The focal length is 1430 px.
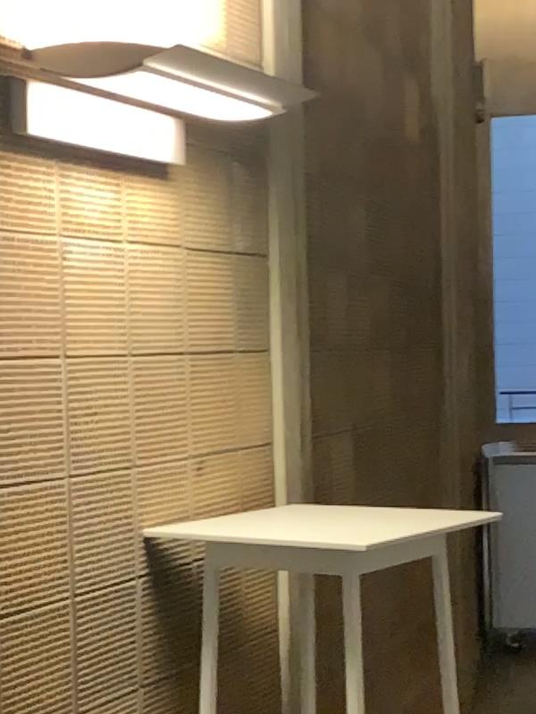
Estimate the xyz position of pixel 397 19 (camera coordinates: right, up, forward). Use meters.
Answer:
(0.44, 1.15, 4.89)

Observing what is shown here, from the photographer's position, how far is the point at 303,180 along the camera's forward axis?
14.1 feet

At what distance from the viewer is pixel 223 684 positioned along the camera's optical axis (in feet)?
11.8

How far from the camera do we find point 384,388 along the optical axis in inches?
181

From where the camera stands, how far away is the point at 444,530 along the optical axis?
3290 millimetres

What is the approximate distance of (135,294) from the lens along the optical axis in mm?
3260

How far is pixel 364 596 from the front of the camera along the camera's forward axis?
3.19 m

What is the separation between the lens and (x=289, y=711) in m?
3.62

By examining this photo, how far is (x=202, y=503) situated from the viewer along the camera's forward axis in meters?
3.52

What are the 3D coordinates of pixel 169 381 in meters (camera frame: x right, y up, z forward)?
(-0.24, -0.06, 3.39)

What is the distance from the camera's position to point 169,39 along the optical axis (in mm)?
3435
